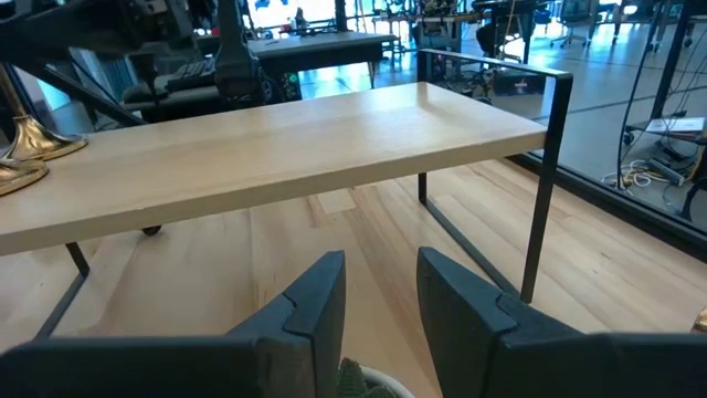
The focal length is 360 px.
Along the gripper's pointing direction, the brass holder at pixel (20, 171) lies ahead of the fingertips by 12.5 cm.
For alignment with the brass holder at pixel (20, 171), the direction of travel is left.
